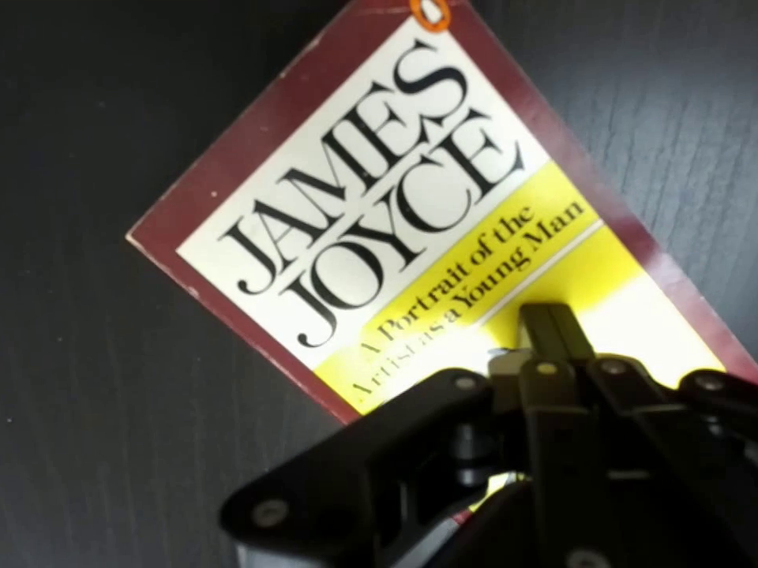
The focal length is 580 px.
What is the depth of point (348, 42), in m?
0.15
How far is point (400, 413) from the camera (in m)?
0.11
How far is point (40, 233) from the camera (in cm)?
16.4
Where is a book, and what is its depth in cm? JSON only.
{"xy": [393, 207], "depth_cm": 15.9}
